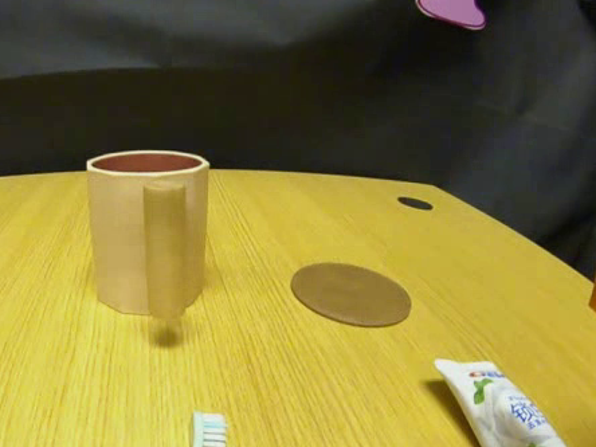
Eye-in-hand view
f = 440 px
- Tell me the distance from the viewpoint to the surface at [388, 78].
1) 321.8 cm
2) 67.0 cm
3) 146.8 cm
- 2
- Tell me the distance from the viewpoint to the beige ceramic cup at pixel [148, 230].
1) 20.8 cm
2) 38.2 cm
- 1
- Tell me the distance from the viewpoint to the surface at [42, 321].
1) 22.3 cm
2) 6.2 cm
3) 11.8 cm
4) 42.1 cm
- 1
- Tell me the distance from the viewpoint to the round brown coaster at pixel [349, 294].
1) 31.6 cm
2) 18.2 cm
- 1
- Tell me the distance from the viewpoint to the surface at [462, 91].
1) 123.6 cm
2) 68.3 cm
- 2
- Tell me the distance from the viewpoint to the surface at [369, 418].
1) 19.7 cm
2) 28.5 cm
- 1
